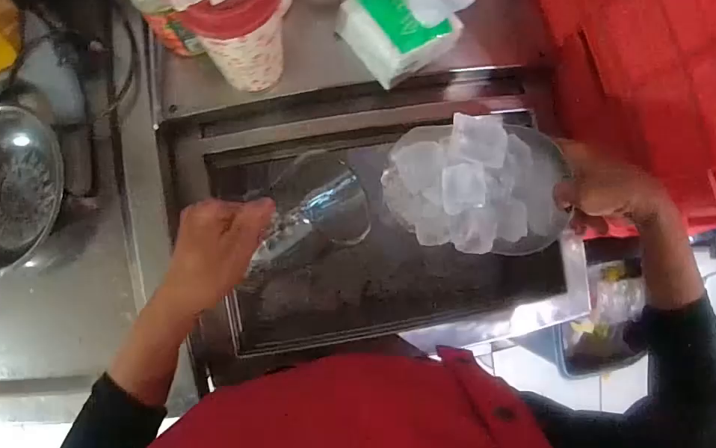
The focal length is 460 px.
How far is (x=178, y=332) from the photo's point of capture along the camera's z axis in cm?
30.4

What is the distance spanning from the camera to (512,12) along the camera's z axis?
1.773 ft

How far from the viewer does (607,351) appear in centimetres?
101.1

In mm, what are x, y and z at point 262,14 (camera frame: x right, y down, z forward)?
(-69, -163, 326)

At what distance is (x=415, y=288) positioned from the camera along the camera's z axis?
0.815 metres

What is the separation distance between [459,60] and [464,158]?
22.3 centimetres

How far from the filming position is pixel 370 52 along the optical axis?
47.1 cm

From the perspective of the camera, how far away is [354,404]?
247 millimetres

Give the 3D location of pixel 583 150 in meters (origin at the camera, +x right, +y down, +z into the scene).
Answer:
(0.202, -0.064, 0.370)

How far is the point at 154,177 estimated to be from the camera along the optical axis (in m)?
0.465

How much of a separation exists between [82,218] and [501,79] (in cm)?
55.7

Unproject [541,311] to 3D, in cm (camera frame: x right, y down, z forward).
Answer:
(24.2, 11.0, 55.9)

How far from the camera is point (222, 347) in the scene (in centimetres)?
51.4

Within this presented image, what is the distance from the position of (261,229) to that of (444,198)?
0.153 m

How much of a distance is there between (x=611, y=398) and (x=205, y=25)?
1.679 metres

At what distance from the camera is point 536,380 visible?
4.652 feet
